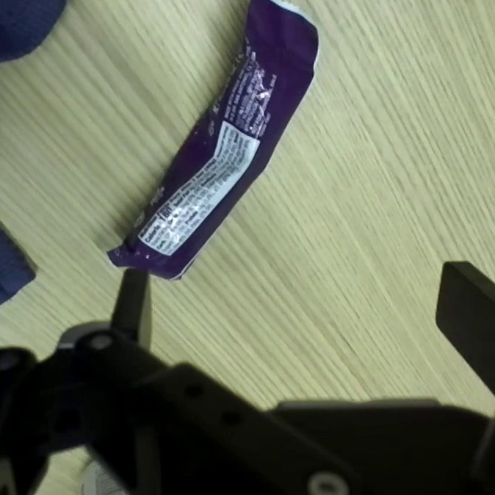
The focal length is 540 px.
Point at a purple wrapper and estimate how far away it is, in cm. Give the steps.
Location: (223, 156)
Edges: (193, 129), (264, 169)
Size in the image = √((264 - 193)² + (169 - 129)²) = 81 px
Actual size ≈ 3.9 cm
Depth = focal length · actual size / size in the image = 540 · 3.9 / 81 = 26.0 cm
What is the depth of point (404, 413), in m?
0.09
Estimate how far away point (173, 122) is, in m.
0.26
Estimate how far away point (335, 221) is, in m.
0.31
